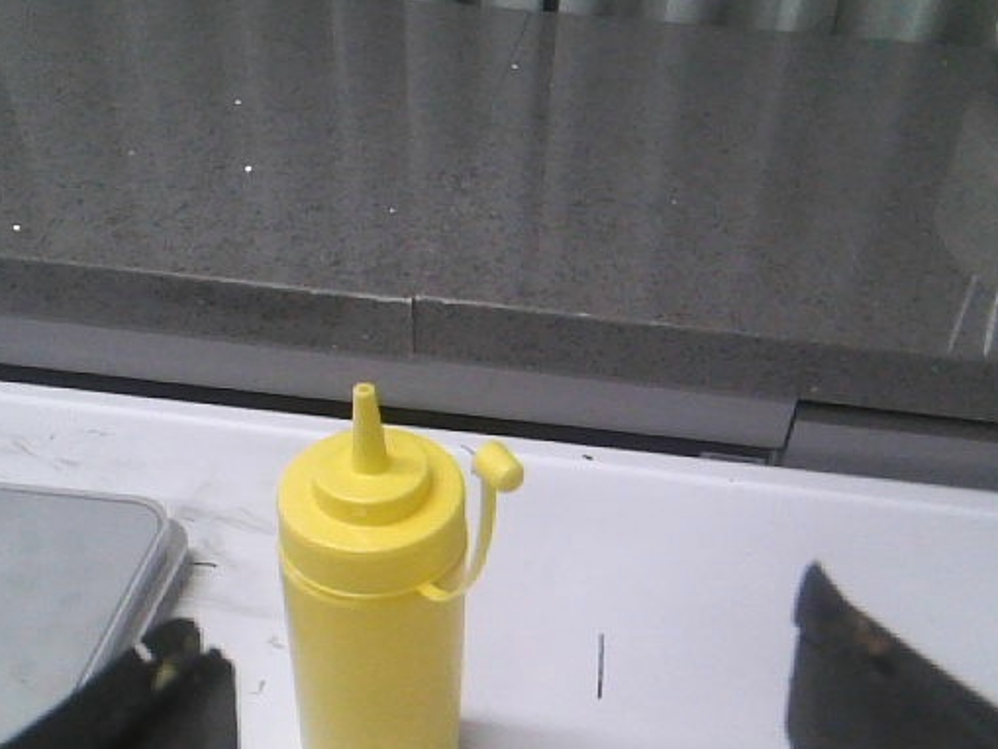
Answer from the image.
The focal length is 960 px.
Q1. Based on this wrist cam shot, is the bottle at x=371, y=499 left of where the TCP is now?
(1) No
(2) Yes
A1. (2) Yes

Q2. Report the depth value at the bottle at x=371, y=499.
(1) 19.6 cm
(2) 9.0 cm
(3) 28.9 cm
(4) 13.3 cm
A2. (3) 28.9 cm

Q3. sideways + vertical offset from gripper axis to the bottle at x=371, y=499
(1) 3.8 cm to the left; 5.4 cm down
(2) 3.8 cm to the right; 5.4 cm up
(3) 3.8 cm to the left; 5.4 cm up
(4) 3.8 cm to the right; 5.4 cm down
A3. (1) 3.8 cm to the left; 5.4 cm down

